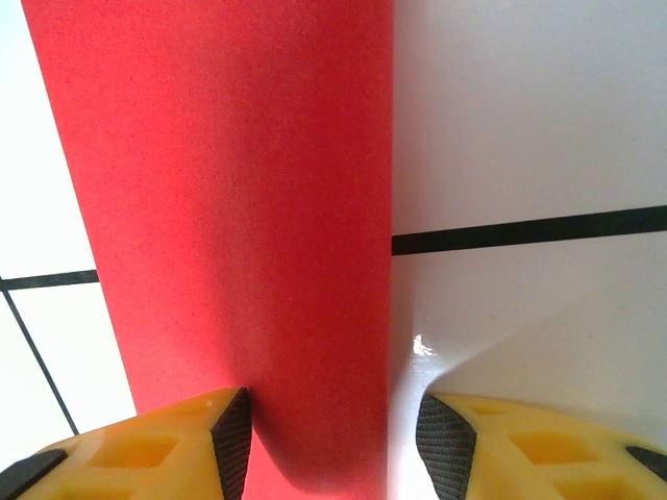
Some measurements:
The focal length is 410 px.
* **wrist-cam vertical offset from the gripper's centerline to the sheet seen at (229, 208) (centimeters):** 4.2 up
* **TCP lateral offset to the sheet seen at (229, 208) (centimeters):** 2.4 left
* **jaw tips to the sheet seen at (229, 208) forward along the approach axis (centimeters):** 1.4
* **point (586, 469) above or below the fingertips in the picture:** below
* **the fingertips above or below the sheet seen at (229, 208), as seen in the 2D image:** below
